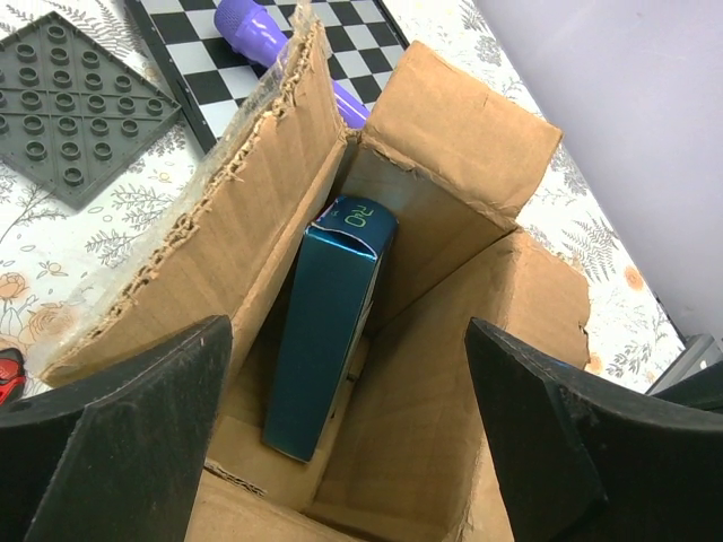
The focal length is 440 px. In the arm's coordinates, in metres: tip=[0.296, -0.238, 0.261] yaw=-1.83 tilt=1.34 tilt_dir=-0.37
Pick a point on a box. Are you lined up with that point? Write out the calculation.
Box: at (447, 155)
Where the gripper would land if it went straight down: (224, 409)
Gap right in the picture ≈ 0.056 m
Gap up in the picture ≈ 0.100 m
Picture right, in the arm's axes = (cos(yaw), sin(yaw)) = (cos(-1.83), sin(-1.83)) = (-0.256, -0.967)
Picture up, in the arm's axes = (-sin(yaw), cos(yaw)) = (0.967, -0.256)
Move = gap right × picture right + gap up × picture up = 0.056 × (-0.256, -0.967) + 0.100 × (0.967, -0.256) = (0.082, -0.080) m
Target = tip + move = (0.296, -0.238) + (0.082, -0.080) = (0.378, -0.318) m
Length of the move = √(0.082² + (-0.080)²) = 0.115 m
Lined up (within 0.02 m)? 0.115 ≥ 0.02, so no
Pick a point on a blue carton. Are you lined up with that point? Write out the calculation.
Blue carton: at (345, 245)
Where the gripper would land if it went straight down: (224, 409)
Gap right in the picture ≈ 0.020 m
Gap up in the picture ≈ 0.060 m
Picture right, in the arm's axes = (cos(yaw), sin(yaw)) = (cos(-1.83), sin(-1.83)) = (-0.256, -0.967)
Picture up, in the arm's axes = (-sin(yaw), cos(yaw)) = (0.967, -0.256)
Move = gap right × picture right + gap up × picture up = 0.020 × (-0.256, -0.967) + 0.060 × (0.967, -0.256) = (0.053, -0.035) m
Target = tip + move = (0.296, -0.238) + (0.053, -0.035) = (0.349, -0.273) m
Length of the move = √(0.053² + (-0.035)²) = 0.064 m
Lined up (within 0.02 m)? 0.064 ≥ 0.02, so no
